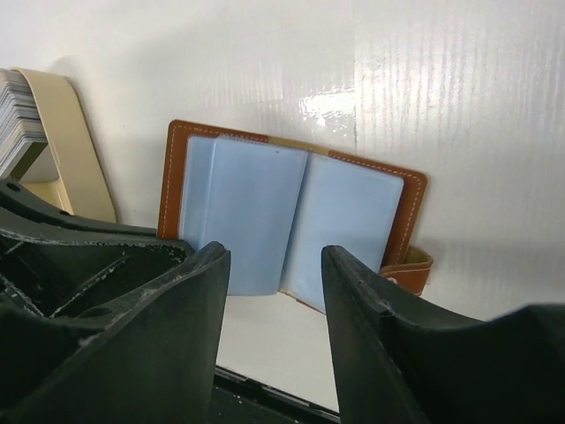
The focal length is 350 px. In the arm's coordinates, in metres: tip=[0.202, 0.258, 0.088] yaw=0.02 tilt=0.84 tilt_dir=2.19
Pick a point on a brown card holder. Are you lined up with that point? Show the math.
Brown card holder: at (407, 264)
Where the gripper would land if lowered straight down: (334, 222)
Offset right in the image ~ 0.043 m
Offset up in the image ~ -0.017 m
Image right, in the arm's axes = (cos(yaw), sin(yaw)) = (cos(0.02), sin(0.02)) = (1.000, 0.020)
Image up, in the arm's axes = (-sin(yaw), cos(yaw)) = (-0.020, 1.000)
Move = offset right * image right + offset up * image up = 0.043 * (1.000, 0.020) + (-0.017) * (-0.020, 1.000) = (0.043, -0.016) m
Goal = tip + move = (0.202, 0.258) + (0.043, -0.016) = (0.245, 0.242) m
Distance to move = sqrt(0.043**2 + (-0.016)**2) = 0.046 m
Lined up (within 0.02 m)? 0.046 >= 0.02, so no
